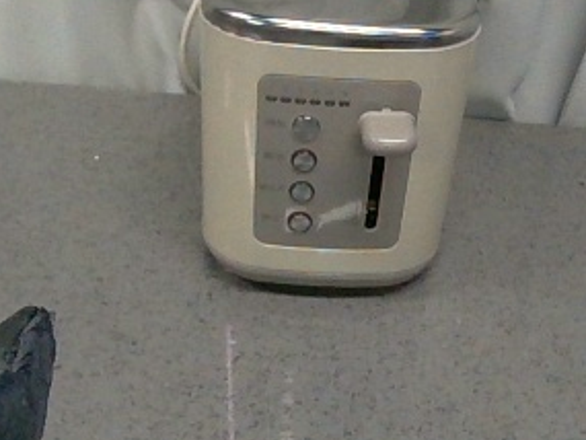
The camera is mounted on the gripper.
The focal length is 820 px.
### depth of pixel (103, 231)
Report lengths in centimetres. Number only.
56

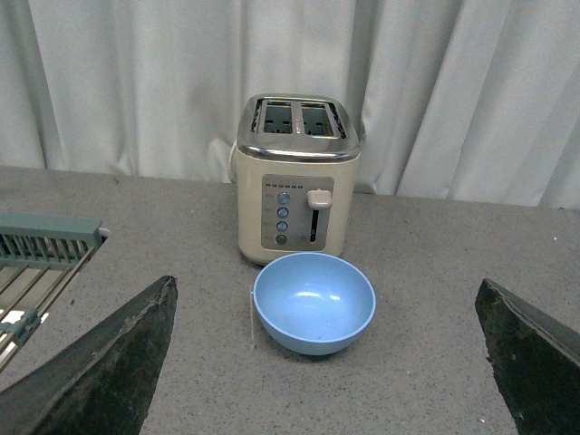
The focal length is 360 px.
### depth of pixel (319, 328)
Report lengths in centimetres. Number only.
43

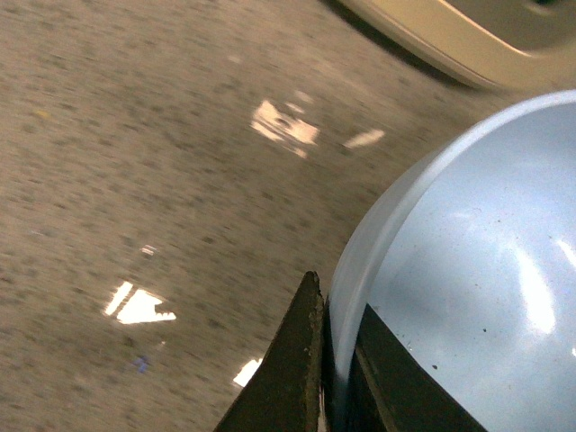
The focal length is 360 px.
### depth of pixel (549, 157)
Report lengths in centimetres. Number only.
11

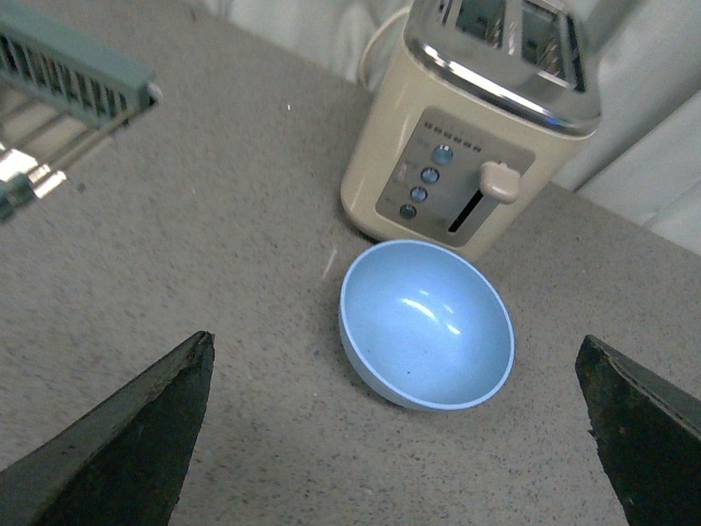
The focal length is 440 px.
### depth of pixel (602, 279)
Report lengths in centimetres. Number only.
49

